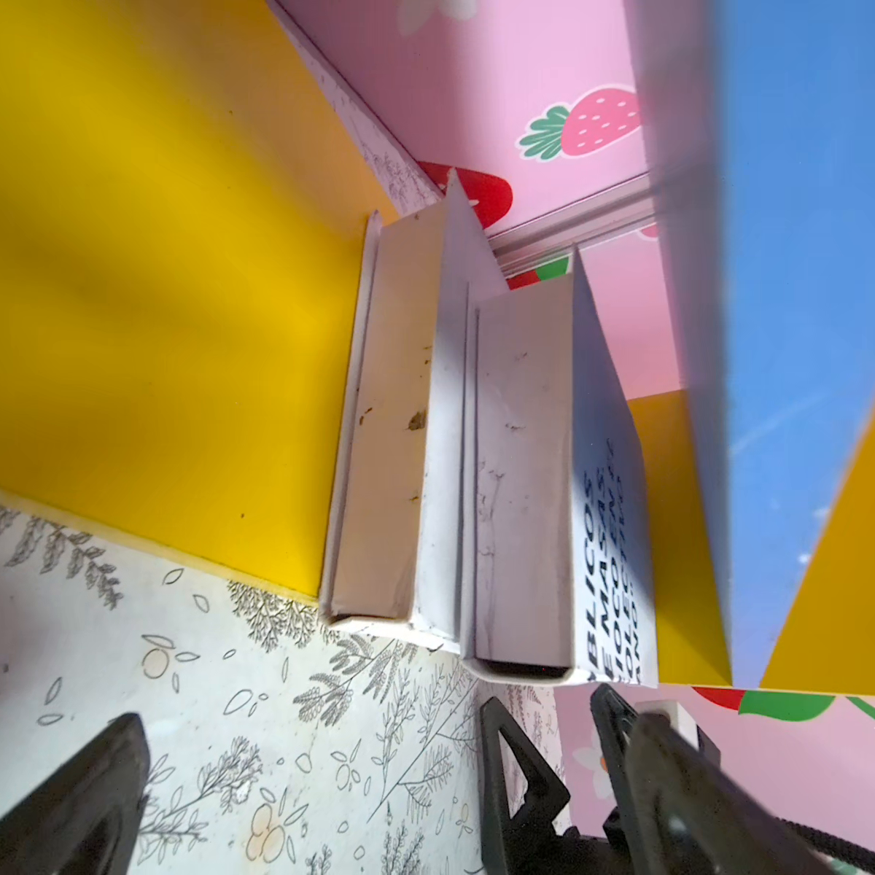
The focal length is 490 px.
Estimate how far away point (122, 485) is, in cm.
11.8
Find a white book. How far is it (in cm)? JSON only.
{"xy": [559, 536], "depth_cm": 16.5}
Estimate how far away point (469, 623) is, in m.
0.172
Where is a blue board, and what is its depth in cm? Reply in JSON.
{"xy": [817, 262], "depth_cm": 3.5}
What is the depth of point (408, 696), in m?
0.233
